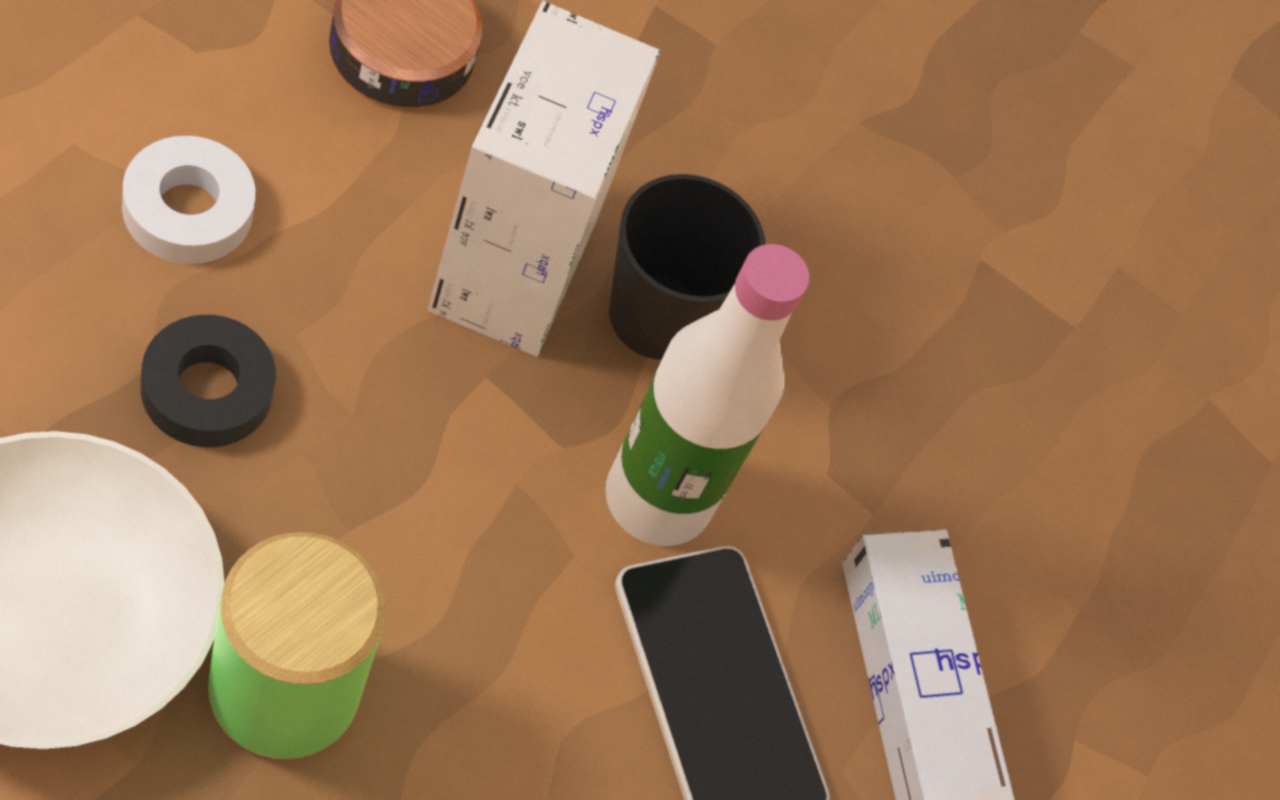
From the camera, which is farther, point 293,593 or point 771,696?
point 771,696

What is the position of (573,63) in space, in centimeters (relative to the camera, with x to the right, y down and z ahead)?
(-3.3, -16.9, 112.1)

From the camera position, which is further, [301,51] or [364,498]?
[301,51]

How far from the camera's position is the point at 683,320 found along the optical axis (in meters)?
1.185

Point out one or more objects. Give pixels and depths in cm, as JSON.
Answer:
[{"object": "bottle", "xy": [707, 405], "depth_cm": 105.9}, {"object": "cup", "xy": [679, 253], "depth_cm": 124.4}]

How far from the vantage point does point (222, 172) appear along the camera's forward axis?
1211 mm

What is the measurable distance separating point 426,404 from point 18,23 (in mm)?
321

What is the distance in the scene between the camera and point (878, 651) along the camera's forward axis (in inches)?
45.58

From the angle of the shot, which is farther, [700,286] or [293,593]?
[700,286]

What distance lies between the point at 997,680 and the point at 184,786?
42.8cm

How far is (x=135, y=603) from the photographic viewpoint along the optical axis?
110.0cm

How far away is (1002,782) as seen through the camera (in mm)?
1121

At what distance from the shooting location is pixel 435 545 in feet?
3.791

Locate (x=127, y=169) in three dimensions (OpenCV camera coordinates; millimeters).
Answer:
(-275, -124, 1199)

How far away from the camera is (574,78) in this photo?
3.663 ft

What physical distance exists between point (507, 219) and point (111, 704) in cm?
30.6

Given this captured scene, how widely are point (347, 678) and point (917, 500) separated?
370mm

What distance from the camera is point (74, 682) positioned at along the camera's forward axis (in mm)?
1075
